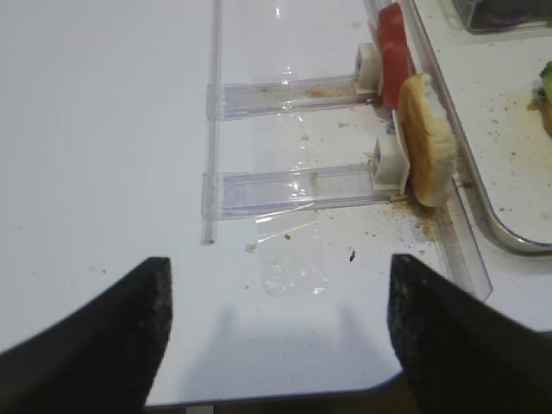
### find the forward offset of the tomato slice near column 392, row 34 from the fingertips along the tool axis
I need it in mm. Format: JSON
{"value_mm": 246}

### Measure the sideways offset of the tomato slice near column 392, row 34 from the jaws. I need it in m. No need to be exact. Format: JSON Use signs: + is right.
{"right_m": 0.09}

